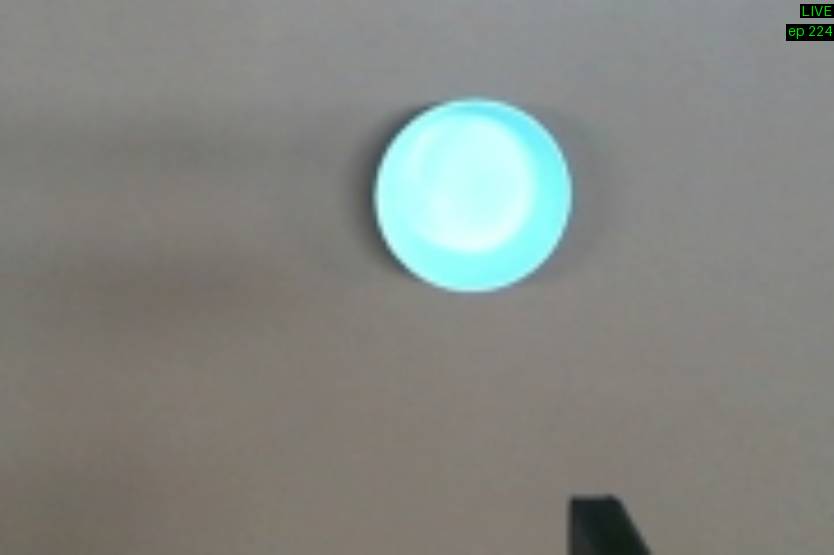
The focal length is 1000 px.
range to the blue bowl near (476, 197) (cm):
65.1
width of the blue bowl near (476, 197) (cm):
12.5
